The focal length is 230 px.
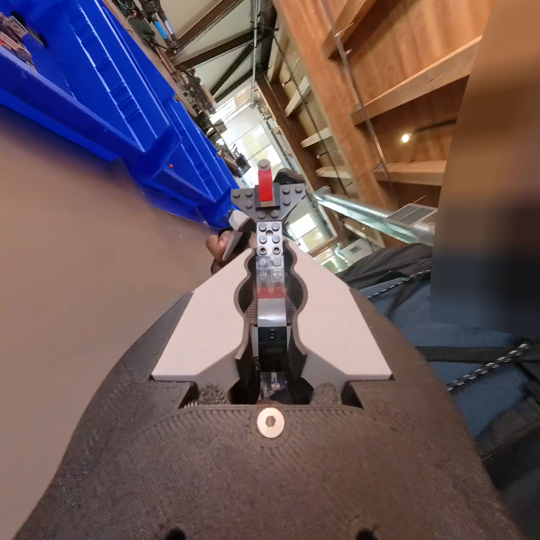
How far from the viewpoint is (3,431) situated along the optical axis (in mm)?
109

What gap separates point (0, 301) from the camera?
5.31 inches

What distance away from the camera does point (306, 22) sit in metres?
3.830

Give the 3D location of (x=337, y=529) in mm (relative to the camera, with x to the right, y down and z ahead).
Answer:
(11, 43, 37)

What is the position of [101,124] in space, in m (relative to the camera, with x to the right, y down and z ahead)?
(-0.191, -0.165, 0.257)

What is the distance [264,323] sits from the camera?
0.121 metres

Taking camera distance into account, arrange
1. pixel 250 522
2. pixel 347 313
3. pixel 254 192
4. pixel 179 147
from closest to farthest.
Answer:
pixel 250 522 → pixel 347 313 → pixel 254 192 → pixel 179 147

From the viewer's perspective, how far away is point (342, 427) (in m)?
0.049

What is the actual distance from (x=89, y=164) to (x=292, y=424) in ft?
1.213

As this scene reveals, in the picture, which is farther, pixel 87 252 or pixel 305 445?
pixel 87 252

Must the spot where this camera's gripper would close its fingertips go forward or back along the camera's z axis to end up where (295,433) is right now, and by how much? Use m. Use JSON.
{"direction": "back", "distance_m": 0.104}

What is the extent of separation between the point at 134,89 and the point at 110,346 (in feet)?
1.187

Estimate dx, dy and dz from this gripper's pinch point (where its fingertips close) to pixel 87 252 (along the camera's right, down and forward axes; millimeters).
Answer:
(-169, 0, 57)

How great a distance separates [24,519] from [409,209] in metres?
4.303

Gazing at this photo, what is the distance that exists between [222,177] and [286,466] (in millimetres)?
569

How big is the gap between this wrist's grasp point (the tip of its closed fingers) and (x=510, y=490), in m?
0.247

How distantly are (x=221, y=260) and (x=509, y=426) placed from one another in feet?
0.981

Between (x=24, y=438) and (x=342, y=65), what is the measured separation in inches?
222.28

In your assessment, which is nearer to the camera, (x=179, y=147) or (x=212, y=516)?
(x=212, y=516)

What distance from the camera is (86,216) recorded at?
0.757ft

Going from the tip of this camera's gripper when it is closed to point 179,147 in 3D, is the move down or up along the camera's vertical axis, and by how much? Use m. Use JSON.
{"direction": "up", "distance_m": 0.277}

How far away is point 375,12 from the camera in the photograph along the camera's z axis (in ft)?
9.880

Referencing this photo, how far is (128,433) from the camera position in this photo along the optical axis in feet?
0.170

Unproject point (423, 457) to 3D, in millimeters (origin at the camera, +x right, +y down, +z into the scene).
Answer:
(30, 37, 45)

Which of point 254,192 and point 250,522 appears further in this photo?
point 254,192

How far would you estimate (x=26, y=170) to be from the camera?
19.8 centimetres

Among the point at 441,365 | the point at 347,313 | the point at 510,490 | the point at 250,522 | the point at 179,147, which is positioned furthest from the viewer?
the point at 179,147
